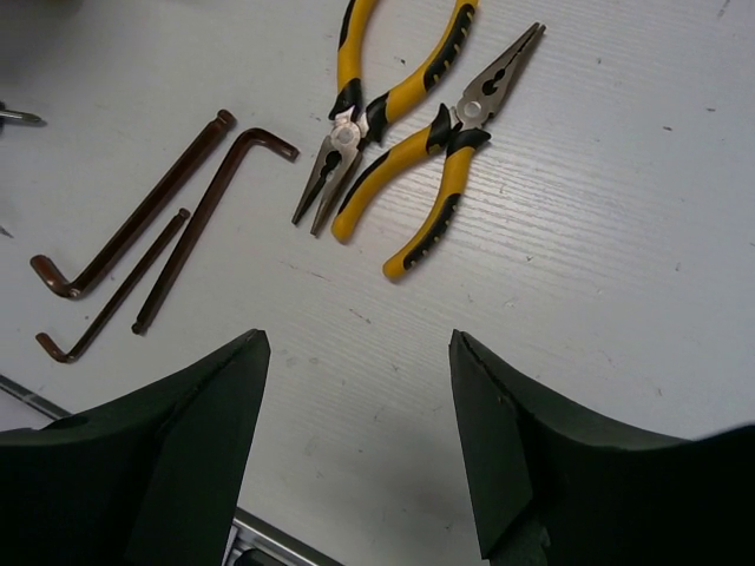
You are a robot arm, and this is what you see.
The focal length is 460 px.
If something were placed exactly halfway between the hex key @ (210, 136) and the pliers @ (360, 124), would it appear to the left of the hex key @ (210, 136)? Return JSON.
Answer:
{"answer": "no"}
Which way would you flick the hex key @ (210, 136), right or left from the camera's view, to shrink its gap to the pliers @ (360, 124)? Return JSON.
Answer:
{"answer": "right"}
